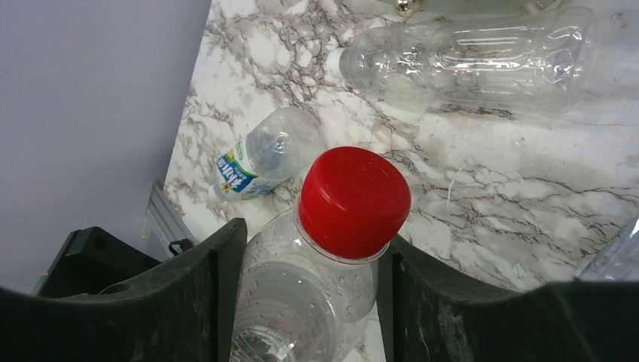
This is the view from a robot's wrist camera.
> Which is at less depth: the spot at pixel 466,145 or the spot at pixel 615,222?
the spot at pixel 615,222
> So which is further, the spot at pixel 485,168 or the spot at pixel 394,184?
the spot at pixel 485,168
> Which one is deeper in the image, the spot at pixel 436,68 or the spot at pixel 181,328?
the spot at pixel 436,68
